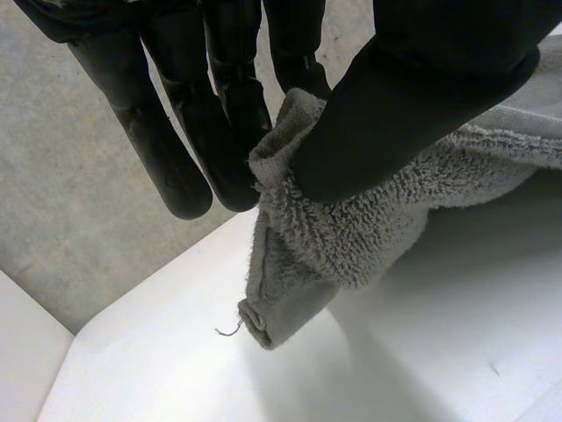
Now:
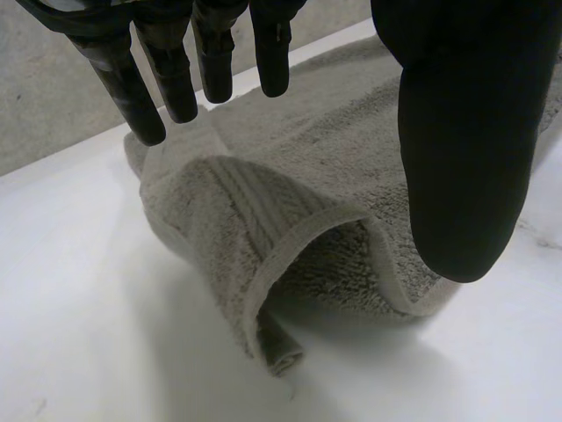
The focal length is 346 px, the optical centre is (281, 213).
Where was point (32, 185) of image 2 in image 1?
[229, 255]
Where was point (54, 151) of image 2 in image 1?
[233, 214]
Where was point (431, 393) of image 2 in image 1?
out of view
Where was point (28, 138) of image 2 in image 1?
[212, 206]
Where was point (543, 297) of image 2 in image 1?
out of view
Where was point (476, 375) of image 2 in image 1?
out of view
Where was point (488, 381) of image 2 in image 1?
out of view
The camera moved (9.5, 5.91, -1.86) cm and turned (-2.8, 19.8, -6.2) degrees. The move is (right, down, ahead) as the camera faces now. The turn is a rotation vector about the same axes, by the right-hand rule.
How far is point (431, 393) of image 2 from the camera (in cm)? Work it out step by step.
In image 1: out of view, so can't triangulate
Depth: about 17.3 cm
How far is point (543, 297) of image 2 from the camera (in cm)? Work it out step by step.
In image 1: out of view, so can't triangulate
Depth: about 20.5 cm
